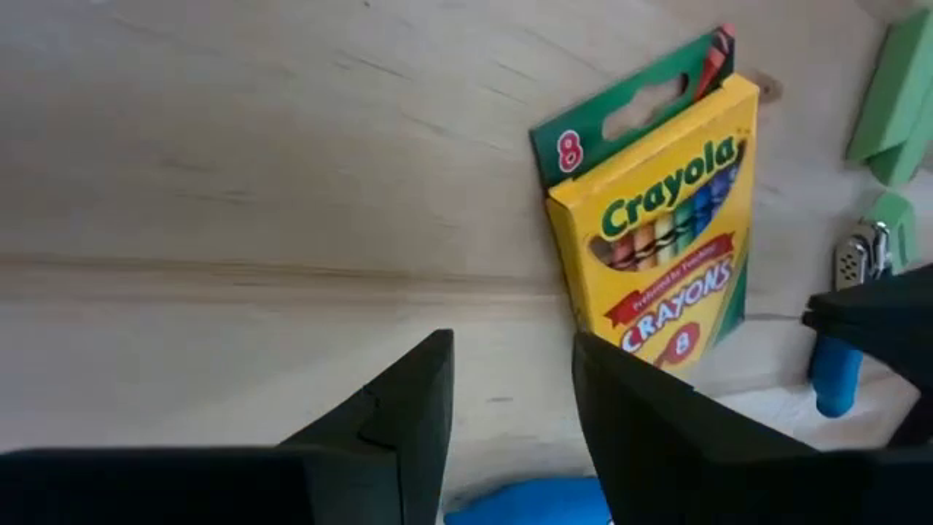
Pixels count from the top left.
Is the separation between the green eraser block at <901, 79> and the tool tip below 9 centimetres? no
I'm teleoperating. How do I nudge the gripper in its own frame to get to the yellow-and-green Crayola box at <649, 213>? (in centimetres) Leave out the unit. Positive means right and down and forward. +3.9, -2.5, +3.0
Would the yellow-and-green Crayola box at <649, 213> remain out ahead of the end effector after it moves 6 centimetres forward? no
